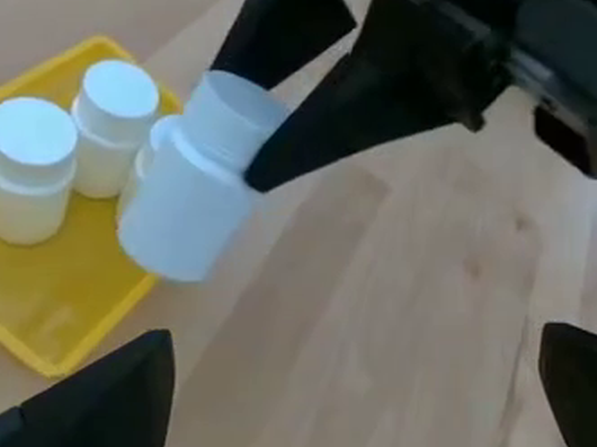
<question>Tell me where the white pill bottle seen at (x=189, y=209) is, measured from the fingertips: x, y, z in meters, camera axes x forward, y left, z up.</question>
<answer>0.096, 0.049, 0.031</answer>
